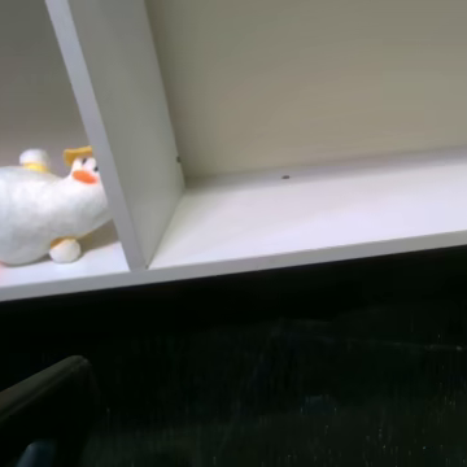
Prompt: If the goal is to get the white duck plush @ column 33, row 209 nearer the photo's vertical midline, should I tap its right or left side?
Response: Left.

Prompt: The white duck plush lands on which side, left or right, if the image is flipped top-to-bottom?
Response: Left.

